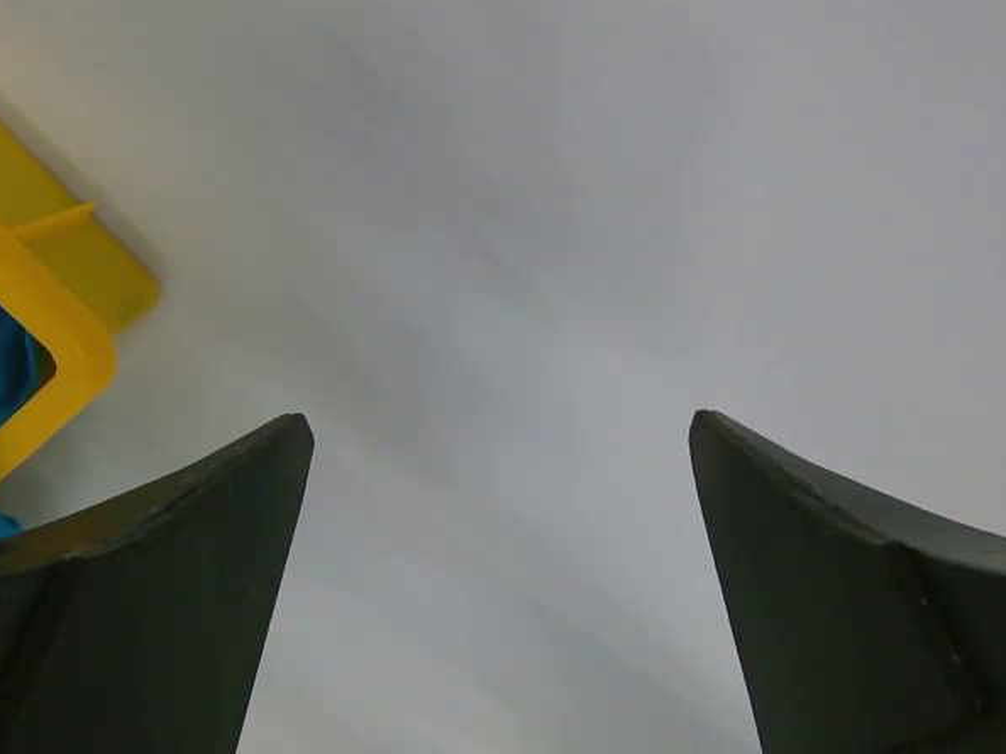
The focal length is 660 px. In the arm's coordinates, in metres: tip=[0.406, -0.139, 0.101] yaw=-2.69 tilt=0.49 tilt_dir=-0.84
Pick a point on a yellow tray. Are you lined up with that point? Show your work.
Yellow tray: at (60, 331)
Going straight down, the gripper lands at: (536, 303)
Error right in the picture ≈ -0.131 m
Error up in the picture ≈ 0.008 m, after correcting for the viewing angle (in raw pixels, the point is below the landing spot)
Picture right, in the arm's axes = (cos(yaw), sin(yaw)) = (cos(-2.69), sin(-2.69)) = (-0.900, -0.436)
Picture up, in the arm's axes = (-sin(yaw), cos(yaw)) = (0.436, -0.900)
Move = error right × picture right + error up × picture up = -0.131 × (-0.900, -0.436) + 0.008 × (0.436, -0.900) = (0.121, 0.050) m
Goal = tip + move = (0.406, -0.139) + (0.121, 0.050) = (0.527, -0.089) m
Length of the move = √(0.121² + 0.050²) = 0.131 m
Lined up (within 0.02 m)? 0.131 ≥ 0.02, so no
